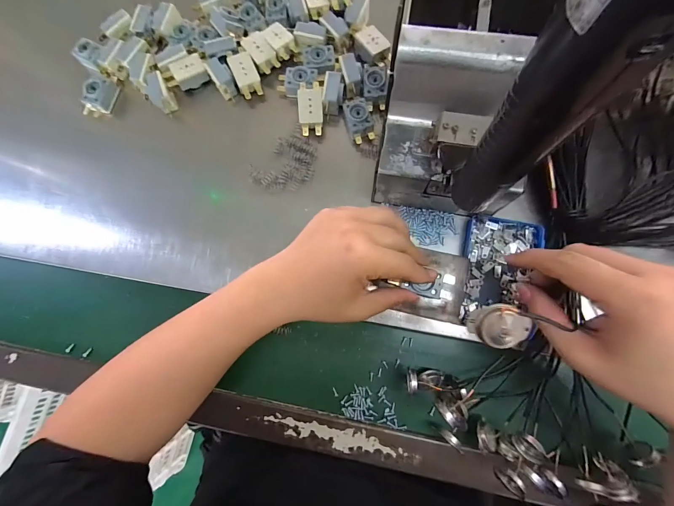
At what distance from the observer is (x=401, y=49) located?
0.697ft

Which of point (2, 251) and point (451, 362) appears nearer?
point (451, 362)

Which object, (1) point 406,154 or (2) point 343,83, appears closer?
(1) point 406,154

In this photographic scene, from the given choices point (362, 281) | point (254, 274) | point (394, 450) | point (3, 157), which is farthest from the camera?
point (3, 157)

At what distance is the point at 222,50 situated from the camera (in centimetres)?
36.9

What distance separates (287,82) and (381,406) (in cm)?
37.6

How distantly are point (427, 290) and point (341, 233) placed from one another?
104mm

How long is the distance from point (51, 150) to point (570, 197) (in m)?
0.868

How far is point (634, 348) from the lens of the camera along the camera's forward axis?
179 mm

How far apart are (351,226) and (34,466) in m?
0.286

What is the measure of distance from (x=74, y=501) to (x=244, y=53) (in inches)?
17.19

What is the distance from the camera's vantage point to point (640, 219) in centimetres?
29.7

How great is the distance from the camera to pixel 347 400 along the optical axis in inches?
12.93

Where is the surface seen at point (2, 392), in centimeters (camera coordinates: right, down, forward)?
(-119.5, 49.9, 110.5)

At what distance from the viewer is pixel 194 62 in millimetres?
371

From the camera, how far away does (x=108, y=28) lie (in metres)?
0.383

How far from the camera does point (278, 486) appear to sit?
0.306 metres

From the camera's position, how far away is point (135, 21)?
0.384 m

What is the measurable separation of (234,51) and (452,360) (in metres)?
0.431

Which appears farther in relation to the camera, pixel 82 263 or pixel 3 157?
pixel 3 157

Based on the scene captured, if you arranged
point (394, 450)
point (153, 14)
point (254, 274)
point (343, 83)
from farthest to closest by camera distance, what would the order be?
point (153, 14) → point (343, 83) → point (394, 450) → point (254, 274)

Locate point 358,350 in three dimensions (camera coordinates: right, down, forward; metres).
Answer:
(0.023, 0.106, 0.336)

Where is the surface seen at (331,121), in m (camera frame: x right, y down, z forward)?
(-0.007, -0.156, 0.366)
